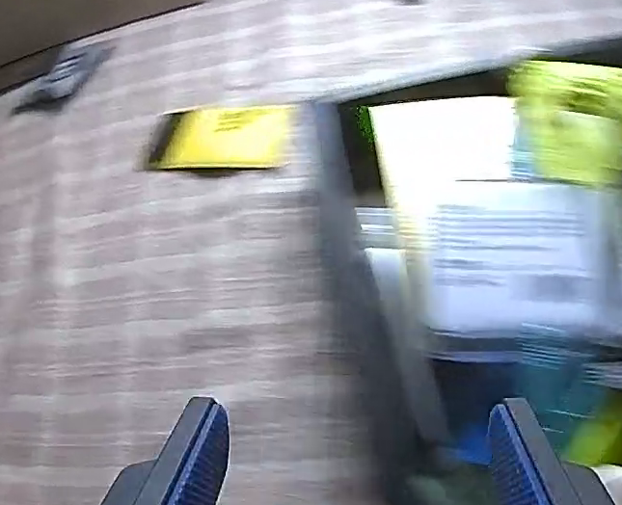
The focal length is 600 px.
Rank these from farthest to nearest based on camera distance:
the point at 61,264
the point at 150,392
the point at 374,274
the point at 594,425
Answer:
the point at 61,264, the point at 150,392, the point at 374,274, the point at 594,425

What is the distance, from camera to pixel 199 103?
410 millimetres

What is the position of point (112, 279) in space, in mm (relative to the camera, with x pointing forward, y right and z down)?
(343, -120, 16)

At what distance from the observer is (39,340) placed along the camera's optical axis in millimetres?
332

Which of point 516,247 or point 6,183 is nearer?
point 516,247

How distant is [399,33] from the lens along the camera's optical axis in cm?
40.6

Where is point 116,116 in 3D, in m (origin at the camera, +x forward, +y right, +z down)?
(0.424, -0.148, -0.102)

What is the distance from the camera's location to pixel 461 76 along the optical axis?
0.965 ft

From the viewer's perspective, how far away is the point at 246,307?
0.313m

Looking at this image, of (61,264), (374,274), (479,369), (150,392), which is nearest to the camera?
(479,369)

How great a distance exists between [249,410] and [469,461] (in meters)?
0.118

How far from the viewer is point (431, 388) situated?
0.729 ft

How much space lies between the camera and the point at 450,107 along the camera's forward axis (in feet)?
0.960

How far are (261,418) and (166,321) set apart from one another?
0.266 feet

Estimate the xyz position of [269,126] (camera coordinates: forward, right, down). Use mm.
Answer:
(380, -27, -82)

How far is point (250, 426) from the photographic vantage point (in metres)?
0.277

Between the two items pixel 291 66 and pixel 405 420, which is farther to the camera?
pixel 291 66

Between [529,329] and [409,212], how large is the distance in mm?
86

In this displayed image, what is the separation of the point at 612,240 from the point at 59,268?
31.6cm

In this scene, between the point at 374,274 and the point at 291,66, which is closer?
the point at 374,274

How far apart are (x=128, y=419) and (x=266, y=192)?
153mm

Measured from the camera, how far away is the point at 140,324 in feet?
1.057

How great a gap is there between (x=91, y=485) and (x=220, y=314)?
0.381 ft
